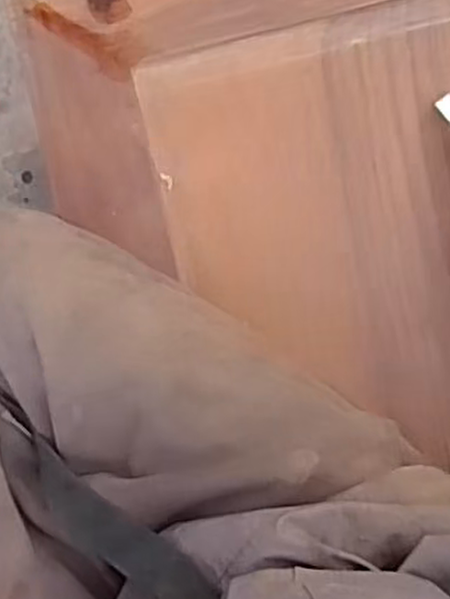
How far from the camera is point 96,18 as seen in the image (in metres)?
0.53

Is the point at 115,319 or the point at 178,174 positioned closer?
the point at 115,319

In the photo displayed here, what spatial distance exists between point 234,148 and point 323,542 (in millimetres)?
297

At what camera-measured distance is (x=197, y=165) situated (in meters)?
0.54

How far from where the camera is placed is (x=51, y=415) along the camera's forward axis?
0.45m

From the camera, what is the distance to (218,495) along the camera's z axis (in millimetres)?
425

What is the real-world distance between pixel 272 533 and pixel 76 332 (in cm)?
17.5

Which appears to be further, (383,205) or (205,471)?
(383,205)

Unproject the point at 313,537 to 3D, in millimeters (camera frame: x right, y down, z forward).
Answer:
(49, 134, 394)

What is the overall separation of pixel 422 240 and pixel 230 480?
0.25 m

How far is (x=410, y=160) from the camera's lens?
54.6 centimetres

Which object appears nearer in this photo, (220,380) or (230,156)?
(220,380)

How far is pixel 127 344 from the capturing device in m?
0.45

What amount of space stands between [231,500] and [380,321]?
0.20m

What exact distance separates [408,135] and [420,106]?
22mm

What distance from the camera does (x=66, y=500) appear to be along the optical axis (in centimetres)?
44.5

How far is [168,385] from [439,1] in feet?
1.16

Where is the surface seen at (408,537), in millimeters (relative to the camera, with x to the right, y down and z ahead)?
(102, 134, 395)

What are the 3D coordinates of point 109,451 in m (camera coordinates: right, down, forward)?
(-0.076, 0.101, 0.461)

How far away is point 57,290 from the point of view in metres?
0.46

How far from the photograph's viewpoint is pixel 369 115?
21.35 inches
